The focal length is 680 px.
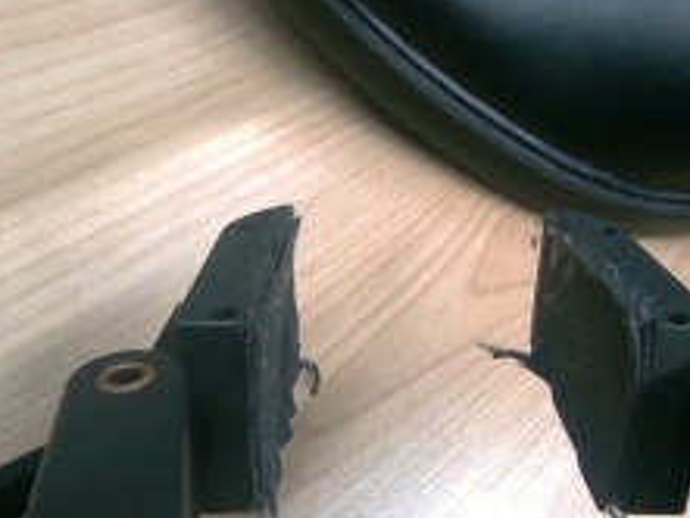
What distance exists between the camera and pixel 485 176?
0.18 meters

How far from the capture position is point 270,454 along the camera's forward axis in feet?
0.27

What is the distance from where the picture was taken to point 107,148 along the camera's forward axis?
156 millimetres

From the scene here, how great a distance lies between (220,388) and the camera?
7.5cm

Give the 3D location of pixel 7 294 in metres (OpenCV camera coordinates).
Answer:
(-0.066, 0.007, 0.133)

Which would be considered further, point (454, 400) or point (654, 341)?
point (454, 400)

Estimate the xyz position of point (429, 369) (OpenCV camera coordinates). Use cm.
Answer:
(1.9, 2.5, 15.7)

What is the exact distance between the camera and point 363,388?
149mm

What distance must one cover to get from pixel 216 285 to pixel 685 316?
54mm

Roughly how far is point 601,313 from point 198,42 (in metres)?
0.14

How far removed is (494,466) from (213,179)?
92 millimetres

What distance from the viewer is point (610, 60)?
16.4cm

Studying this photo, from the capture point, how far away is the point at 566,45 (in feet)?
0.54

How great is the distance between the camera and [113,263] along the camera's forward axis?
0.471 ft

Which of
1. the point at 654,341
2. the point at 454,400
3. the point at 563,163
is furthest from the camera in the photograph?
the point at 563,163

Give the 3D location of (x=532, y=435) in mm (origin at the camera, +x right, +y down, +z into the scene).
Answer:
(44, 41, 157)

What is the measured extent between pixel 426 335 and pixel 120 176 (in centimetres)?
7.9

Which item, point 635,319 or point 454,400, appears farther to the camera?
point 454,400

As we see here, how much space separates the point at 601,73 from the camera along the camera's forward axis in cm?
16.5

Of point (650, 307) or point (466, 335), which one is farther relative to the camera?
point (466, 335)

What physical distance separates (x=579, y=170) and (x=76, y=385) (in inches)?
5.64

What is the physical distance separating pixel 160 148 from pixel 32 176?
1.14 inches

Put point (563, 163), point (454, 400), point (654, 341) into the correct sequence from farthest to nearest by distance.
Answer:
point (563, 163)
point (454, 400)
point (654, 341)
